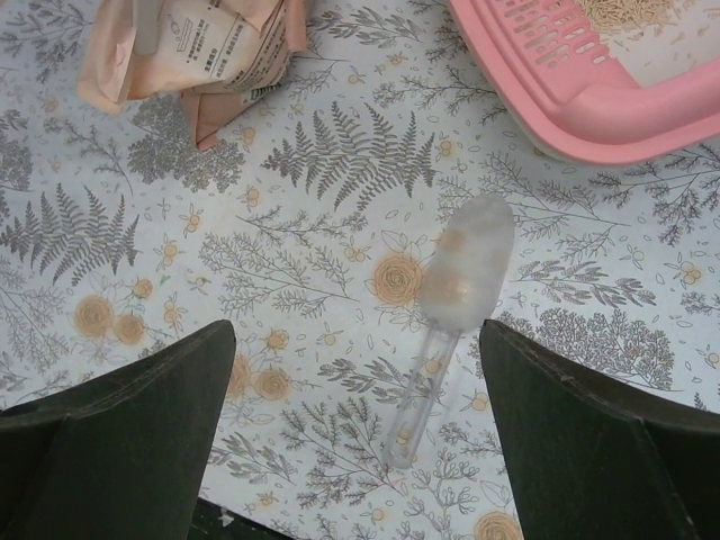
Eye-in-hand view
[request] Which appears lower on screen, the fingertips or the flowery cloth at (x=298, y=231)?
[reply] In the picture, the fingertips appear lower than the flowery cloth at (x=298, y=231).
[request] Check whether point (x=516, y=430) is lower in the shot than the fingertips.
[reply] Yes.
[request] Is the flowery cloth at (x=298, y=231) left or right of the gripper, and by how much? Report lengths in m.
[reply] 0.055 m to the left or so.
